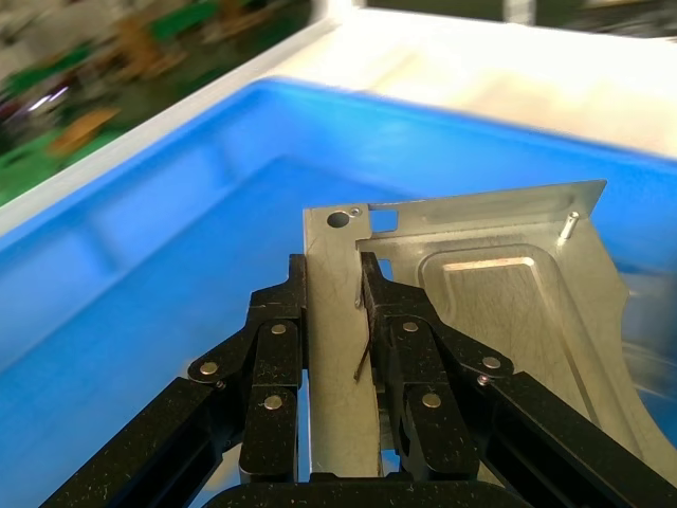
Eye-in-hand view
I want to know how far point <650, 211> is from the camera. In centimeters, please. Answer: 28.0 cm
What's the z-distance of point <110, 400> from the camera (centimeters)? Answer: 26.9 cm
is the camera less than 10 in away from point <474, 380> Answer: yes
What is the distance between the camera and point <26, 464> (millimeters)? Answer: 245 mm
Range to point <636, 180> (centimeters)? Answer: 27.6 cm
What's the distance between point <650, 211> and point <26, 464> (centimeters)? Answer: 38.7 cm
